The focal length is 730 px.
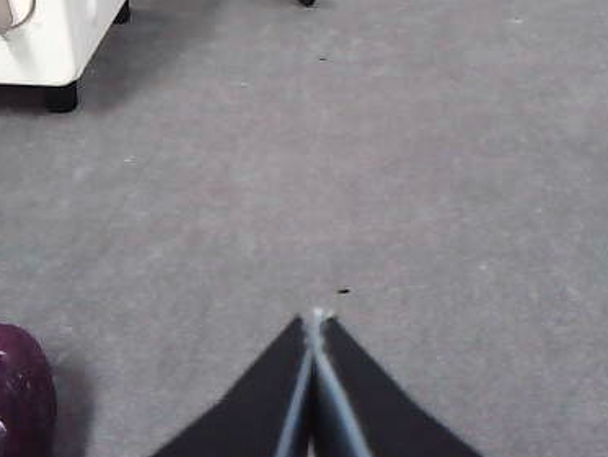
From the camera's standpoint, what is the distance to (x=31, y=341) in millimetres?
250

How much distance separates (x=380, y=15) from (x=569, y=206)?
28.0 cm

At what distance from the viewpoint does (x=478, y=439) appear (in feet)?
0.869

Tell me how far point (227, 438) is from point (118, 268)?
25.3 centimetres

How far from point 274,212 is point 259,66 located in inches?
7.00

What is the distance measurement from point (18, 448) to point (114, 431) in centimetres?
5.2

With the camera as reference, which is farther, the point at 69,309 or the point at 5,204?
the point at 5,204

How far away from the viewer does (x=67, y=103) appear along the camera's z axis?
0.438 meters

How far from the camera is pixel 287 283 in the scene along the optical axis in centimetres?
32.7

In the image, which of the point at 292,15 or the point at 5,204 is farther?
the point at 292,15

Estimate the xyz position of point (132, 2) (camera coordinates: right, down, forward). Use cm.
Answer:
(-14.0, -18.5, 59.6)

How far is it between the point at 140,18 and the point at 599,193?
0.364 metres

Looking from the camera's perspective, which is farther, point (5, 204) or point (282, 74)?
point (282, 74)

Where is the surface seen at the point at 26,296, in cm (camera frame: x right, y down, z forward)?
(-11.6, 2.8, 31.3)

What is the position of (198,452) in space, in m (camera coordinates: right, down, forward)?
(-0.012, 0.025, 0.084)

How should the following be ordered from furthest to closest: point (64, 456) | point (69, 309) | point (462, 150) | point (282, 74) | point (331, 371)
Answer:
point (282, 74) > point (462, 150) > point (69, 309) > point (64, 456) > point (331, 371)

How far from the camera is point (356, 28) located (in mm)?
574

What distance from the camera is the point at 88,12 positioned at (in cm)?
42.3

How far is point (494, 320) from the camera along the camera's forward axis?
314 millimetres

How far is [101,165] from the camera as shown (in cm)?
39.6

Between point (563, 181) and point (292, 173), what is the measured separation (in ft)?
0.493

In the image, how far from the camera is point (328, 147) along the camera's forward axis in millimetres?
424

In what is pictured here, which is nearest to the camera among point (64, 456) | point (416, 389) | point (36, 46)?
point (64, 456)
